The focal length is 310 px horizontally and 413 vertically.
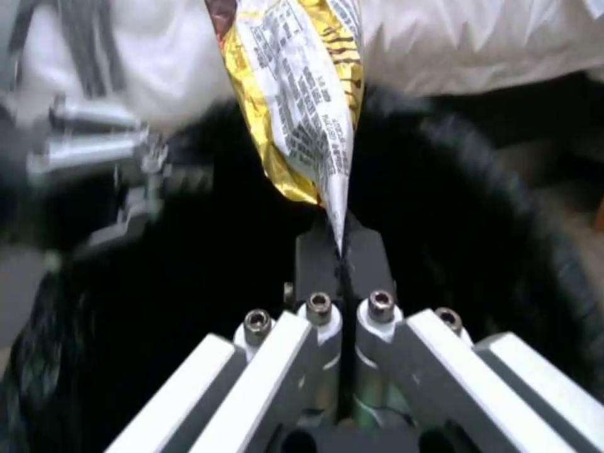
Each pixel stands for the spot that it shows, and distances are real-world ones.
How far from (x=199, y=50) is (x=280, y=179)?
0.36 m

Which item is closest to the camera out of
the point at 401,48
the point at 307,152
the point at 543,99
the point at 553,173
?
the point at 307,152

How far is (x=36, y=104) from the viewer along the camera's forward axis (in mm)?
372

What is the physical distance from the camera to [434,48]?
519 millimetres

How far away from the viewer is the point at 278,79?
0.420ft

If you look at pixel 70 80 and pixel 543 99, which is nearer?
pixel 70 80

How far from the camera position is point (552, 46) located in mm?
599

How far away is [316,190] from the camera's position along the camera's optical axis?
0.12 metres

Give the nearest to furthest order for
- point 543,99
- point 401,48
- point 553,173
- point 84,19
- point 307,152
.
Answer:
point 307,152, point 84,19, point 401,48, point 543,99, point 553,173

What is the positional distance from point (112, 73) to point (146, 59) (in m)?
0.04

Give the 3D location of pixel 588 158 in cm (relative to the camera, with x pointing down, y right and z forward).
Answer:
(-19.3, 105.4, 111.6)

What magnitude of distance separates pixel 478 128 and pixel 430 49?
0.811 feet

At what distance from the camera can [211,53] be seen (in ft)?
1.38

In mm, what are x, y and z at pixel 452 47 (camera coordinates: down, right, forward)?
(-237, 263, 530)

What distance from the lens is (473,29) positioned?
530mm

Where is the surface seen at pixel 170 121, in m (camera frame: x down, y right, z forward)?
(-0.114, -0.185, 0.431)

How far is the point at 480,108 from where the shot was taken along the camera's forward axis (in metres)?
0.66

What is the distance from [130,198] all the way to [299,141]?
0.10 metres

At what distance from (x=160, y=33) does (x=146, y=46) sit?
0.072 feet

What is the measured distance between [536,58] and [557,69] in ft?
0.22

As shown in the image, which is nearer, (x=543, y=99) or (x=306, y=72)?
(x=306, y=72)

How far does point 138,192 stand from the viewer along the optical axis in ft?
0.53

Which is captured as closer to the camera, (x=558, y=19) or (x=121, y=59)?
(x=121, y=59)
